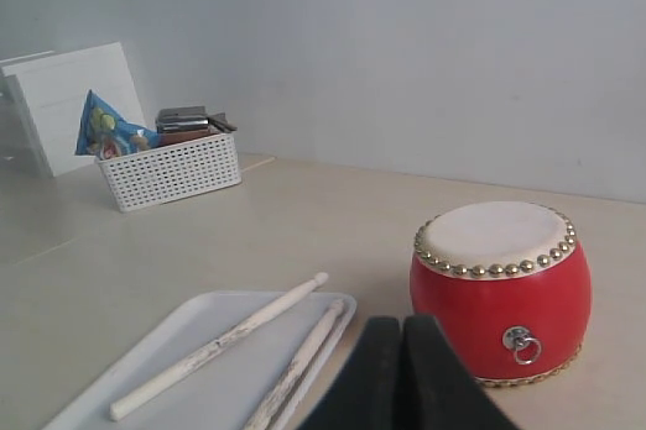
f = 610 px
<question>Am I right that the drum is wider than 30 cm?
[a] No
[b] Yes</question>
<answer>a</answer>
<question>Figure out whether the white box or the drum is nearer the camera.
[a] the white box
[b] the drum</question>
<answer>b</answer>
